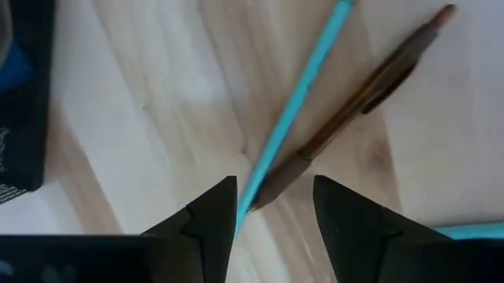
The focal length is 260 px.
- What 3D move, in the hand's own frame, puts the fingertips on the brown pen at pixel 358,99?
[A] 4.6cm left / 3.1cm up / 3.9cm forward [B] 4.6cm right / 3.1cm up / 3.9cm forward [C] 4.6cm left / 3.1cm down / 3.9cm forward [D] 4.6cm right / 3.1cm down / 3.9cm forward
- B
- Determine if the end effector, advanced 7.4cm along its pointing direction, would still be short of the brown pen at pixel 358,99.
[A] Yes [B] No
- B
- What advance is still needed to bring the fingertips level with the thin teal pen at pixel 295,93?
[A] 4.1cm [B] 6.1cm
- A
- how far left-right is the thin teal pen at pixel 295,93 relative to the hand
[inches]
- 0.5in right.
